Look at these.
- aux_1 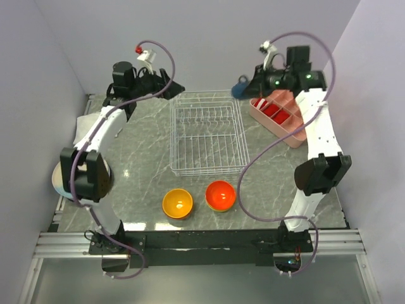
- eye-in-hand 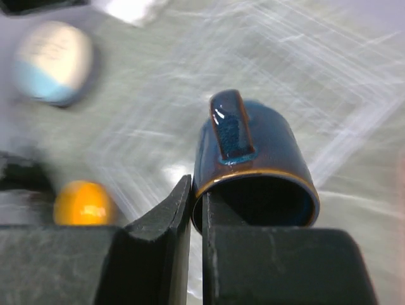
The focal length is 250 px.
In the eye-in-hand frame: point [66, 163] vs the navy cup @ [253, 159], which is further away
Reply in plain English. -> Between point [66, 163] and the navy cup @ [253, 159], the greater distance from the camera belongs to point [66, 163].
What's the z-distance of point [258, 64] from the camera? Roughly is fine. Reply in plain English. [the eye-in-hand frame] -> The z-distance from the camera to point [258, 64] is 50 centimetres.
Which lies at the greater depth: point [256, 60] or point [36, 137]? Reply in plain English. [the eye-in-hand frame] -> Of the two, point [256, 60] and point [36, 137], the farther is point [36, 137].
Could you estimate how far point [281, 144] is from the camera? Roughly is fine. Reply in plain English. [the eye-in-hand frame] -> Point [281, 144] lies at roughly 12 centimetres from the camera.
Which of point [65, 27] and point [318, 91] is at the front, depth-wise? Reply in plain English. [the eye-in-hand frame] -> Between point [65, 27] and point [318, 91], the one that comes first in depth is point [318, 91].
